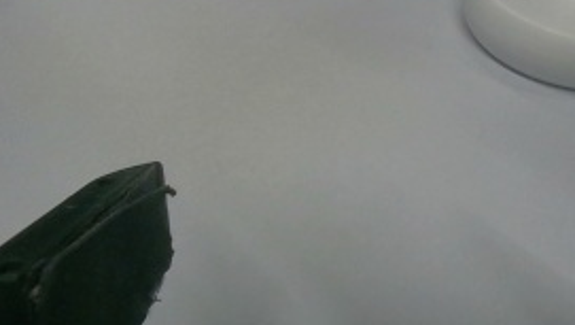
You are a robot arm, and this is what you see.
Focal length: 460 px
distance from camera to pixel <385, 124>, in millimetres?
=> 201 mm
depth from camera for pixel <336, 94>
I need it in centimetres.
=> 21.6 cm
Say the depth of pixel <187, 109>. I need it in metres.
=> 0.212 m
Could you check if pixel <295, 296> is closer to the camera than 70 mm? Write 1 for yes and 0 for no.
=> 0
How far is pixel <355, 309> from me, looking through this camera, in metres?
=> 0.146 m
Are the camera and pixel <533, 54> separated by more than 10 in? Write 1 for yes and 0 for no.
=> 0
